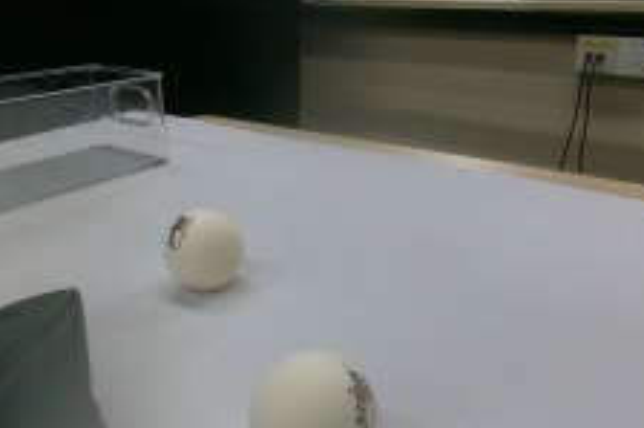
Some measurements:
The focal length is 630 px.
Grasp planning: width of the white ball at (202, 251)?
0.037 m

How far is the white ball at (202, 251) from where the picture was taken?
0.293 m

